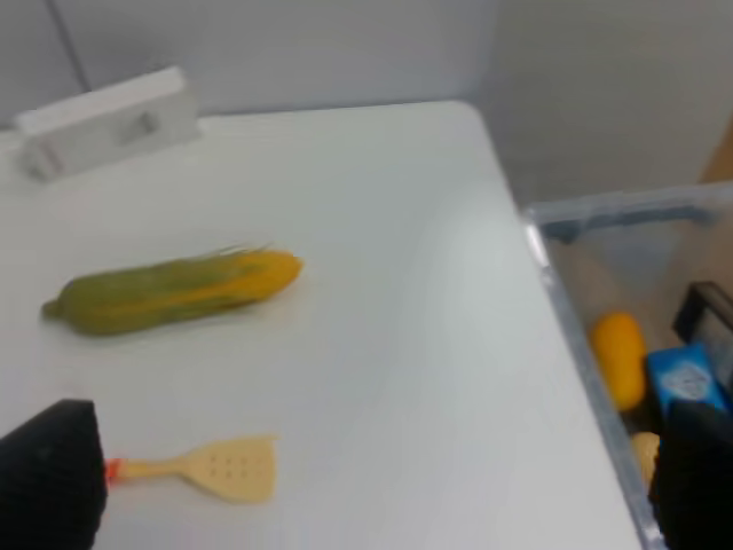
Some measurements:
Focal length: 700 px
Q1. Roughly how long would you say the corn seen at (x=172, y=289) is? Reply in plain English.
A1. At its longest, the corn seen at (x=172, y=289) measures roughly 20.8 centimeters.

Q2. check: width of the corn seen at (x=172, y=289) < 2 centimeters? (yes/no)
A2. No

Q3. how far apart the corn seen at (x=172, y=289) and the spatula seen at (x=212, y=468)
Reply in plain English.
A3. The Euclidean distance from the corn seen at (x=172, y=289) to the spatula seen at (x=212, y=468) measures 14.1 centimeters.

